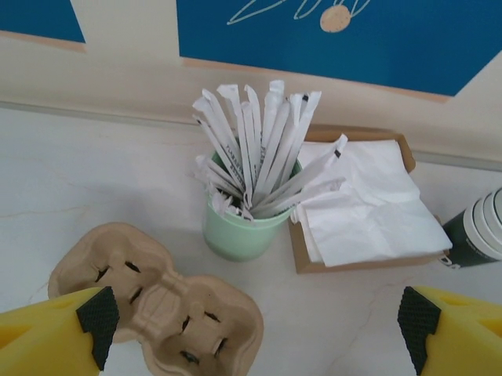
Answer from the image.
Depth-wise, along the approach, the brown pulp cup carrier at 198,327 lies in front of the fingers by 16.8cm.
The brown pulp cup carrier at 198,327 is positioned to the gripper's left.
